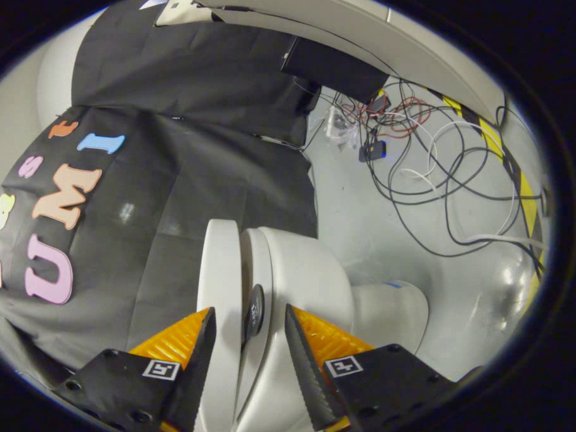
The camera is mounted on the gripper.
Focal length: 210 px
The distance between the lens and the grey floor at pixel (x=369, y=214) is 612 millimeters.
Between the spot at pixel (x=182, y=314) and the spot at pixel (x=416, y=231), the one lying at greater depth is the spot at pixel (x=182, y=314).
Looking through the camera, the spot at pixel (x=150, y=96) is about 863 millimeters away.
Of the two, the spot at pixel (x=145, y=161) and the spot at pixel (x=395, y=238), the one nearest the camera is the spot at pixel (x=395, y=238).
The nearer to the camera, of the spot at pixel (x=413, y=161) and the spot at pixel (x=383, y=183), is the spot at pixel (x=413, y=161).
